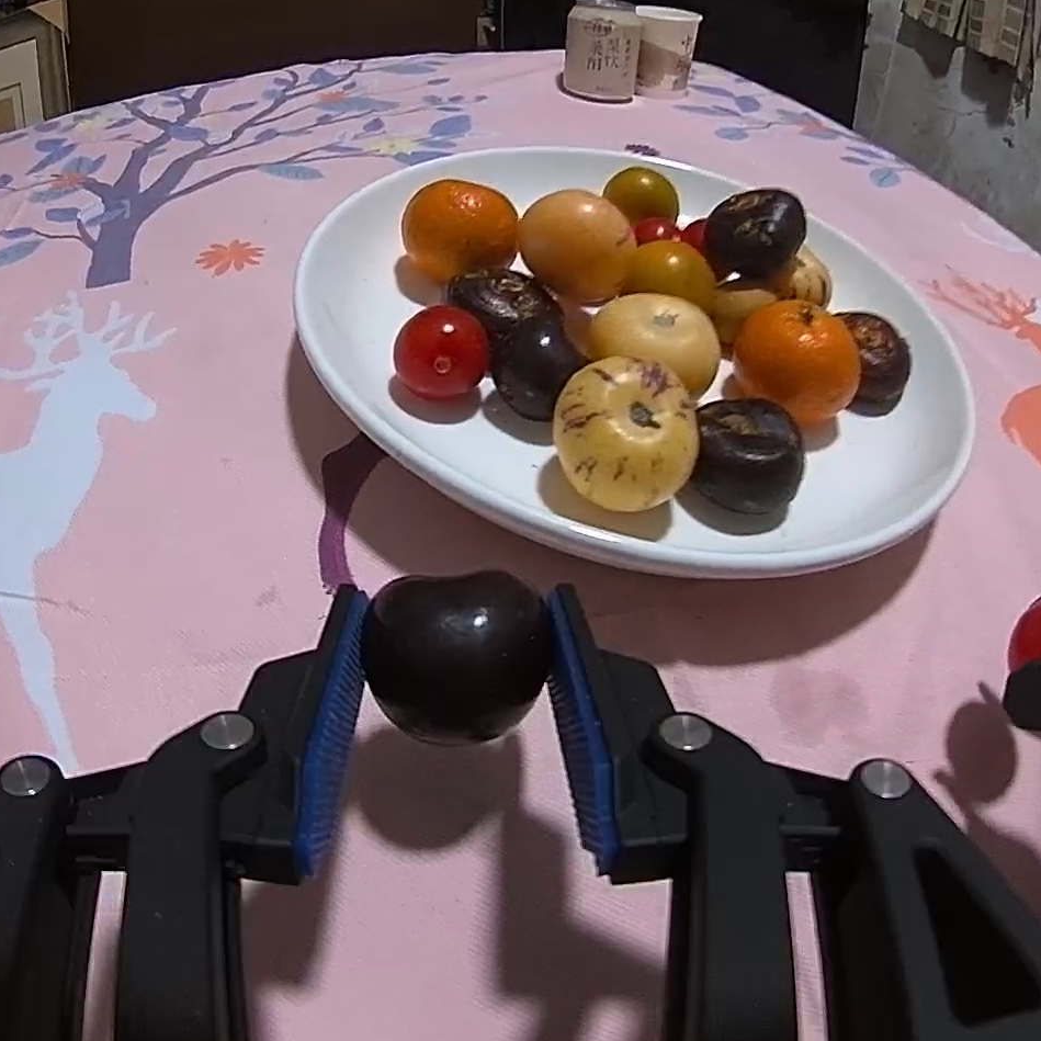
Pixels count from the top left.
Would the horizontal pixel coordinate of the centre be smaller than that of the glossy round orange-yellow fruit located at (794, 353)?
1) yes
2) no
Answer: 1)
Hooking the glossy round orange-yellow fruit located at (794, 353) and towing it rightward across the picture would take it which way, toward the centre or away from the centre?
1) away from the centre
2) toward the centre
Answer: 1)
